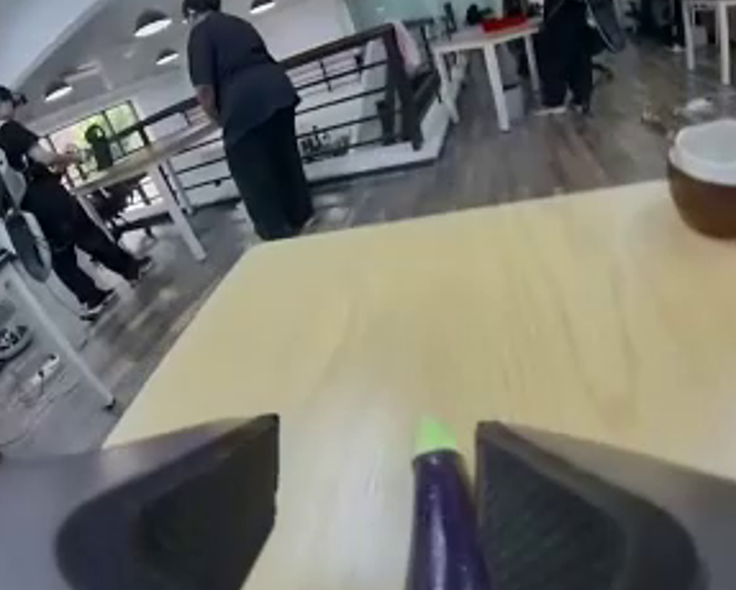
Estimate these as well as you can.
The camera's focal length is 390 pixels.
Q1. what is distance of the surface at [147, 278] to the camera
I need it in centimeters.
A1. Roughly 268.5 centimeters

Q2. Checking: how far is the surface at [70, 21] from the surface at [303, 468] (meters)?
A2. Roughly 4.414 meters

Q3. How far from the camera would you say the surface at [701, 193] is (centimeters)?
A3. Roughly 22.9 centimeters

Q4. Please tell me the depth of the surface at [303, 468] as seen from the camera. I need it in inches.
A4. Roughly 8.7 inches

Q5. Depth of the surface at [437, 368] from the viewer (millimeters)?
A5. Roughly 247 millimeters

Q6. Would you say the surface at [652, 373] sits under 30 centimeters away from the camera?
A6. Yes

